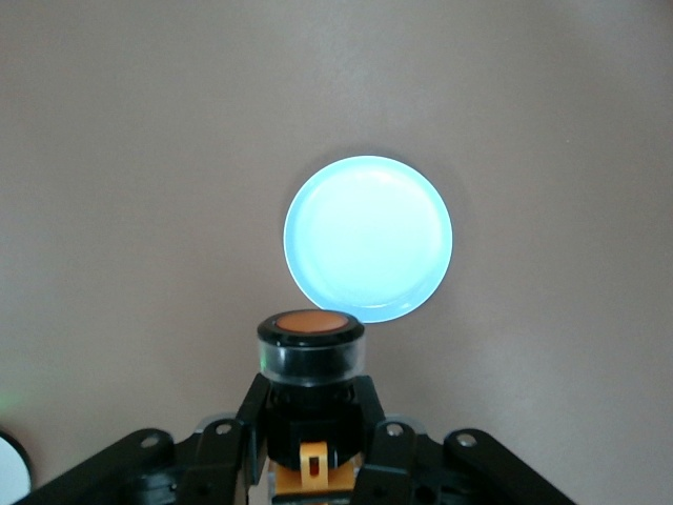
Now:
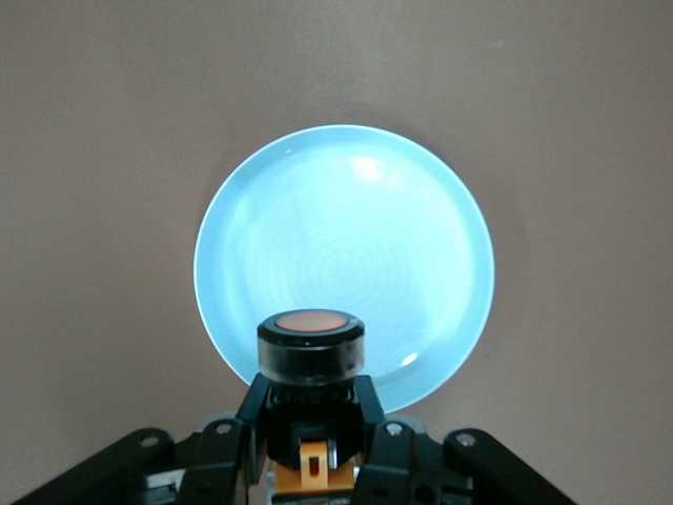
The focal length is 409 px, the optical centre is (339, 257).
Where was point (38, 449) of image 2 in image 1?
[220, 381]
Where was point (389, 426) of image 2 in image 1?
on the gripper
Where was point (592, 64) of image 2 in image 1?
[477, 86]
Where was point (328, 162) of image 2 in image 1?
[343, 179]
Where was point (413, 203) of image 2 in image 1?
[396, 190]
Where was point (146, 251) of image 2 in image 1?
[255, 254]
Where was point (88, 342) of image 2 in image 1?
[235, 313]
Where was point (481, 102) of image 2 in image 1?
[419, 124]
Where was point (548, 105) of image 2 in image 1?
[458, 115]
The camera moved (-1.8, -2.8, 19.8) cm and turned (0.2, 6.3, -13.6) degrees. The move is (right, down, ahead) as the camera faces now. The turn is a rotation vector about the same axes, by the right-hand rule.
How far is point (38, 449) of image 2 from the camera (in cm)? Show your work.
Match in image 1: (220, 381)
Lens distortion: small
With the camera's turn undone = (220, 381) rotated by (-0.2, -6.3, 13.6) degrees = (142, 350)
Parallax in x = 142 - 38 = 104 px
Pixels from centre = 142 - 339 = -197 px
Depth = (focal length * move right - pixels from centre * move ahead) / parallax = (409 * (-1.8) - (-197) * 19.8) / 104 = (-736.2 - (-3900.6)) / 104 = 3164.4 / 104 = 30.4 cm
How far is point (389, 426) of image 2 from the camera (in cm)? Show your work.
Match in image 1: it moves with the camera, so can't triangulate
Depth ~ 11.8 cm
